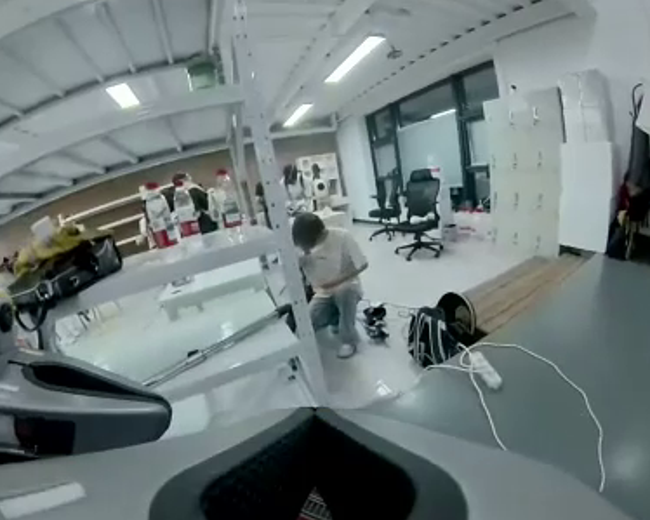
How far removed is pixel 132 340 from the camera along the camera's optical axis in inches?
41.59

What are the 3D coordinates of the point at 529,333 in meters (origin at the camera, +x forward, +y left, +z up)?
(1.143, -1.066, -0.363)

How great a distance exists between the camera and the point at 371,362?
1.641m

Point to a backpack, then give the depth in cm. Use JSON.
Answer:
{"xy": [447, 331], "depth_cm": 129.6}

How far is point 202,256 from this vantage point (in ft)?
2.191

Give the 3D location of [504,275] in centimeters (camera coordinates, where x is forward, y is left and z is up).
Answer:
(212.0, -162.7, -12.2)

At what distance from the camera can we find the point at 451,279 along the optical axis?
2.573 meters

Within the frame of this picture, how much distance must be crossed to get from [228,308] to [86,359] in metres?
0.764

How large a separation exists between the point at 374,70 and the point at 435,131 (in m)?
1.442

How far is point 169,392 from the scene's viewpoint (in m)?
0.691

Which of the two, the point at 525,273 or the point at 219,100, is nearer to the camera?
the point at 219,100

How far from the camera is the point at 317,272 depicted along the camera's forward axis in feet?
5.638

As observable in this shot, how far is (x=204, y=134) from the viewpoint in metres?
0.998

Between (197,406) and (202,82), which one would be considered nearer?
(202,82)

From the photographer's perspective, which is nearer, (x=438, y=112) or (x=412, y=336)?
(x=412, y=336)

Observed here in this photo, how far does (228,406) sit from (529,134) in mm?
3531

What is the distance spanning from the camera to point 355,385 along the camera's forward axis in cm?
147.2

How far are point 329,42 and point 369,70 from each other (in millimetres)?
1578

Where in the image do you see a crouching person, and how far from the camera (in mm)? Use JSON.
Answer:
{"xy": [329, 266], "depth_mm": 1710}
